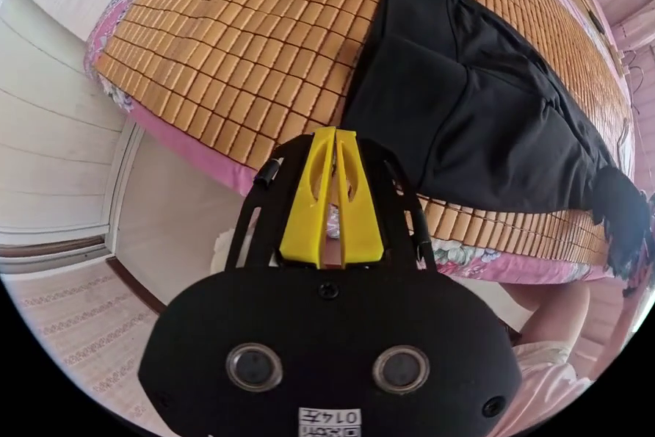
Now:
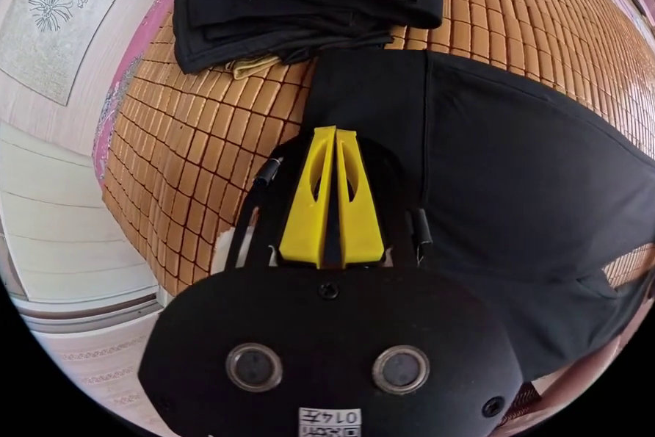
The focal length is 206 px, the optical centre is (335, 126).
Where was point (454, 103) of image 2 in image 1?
out of view
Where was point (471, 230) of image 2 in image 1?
[432, 52]
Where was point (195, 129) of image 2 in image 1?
out of view
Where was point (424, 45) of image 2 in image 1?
out of view
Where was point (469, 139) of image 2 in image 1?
[427, 11]
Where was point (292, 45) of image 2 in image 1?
out of view
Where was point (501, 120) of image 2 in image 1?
[446, 10]
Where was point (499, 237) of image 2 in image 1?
[451, 63]
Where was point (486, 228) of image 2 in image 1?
[441, 55]
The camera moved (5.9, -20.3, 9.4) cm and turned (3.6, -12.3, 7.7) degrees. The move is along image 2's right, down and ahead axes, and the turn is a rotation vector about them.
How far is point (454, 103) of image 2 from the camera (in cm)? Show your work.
Same point in image 1: out of view, so can't triangulate
Estimated depth: about 17.7 cm
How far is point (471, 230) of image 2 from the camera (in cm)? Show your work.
Same point in image 1: (432, 52)
Lens distortion: too large to triangulate
Estimated depth: about 14.5 cm
